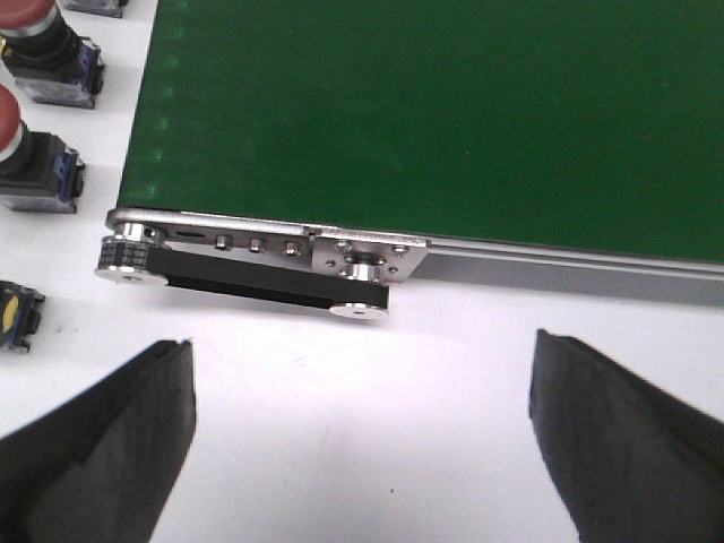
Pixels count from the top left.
Prompt: Give me the depth of the surface at (477,423). In cm, please.
Response: 28.3 centimeters

Prompt: Depth estimate for the surface at (551,278), please. In cm, please.
Response: 30.5 centimeters

Prompt: Which sits in front relative to the camera, the surface at (63,439) or the surface at (10,72)?
Response: the surface at (63,439)

Prompt: For this image, determine the depth of the surface at (199,316). In cm, please.
Response: 28.5 centimeters

Prompt: Say how far the surface at (10,72) is from the surface at (477,423). In cm, please.
Response: 29.4 centimeters

Prompt: The surface at (566,244) from the surface at (199,316), distance in cm?
Response: 18.0 centimeters

Prompt: Depth of the surface at (566,244) from the viewer in cm?
Response: 23.7 centimeters

